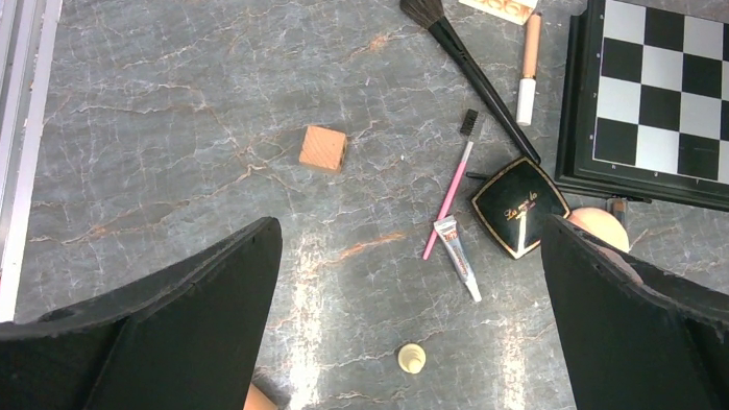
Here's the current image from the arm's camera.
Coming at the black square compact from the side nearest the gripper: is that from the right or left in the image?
left

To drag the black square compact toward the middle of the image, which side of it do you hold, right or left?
left

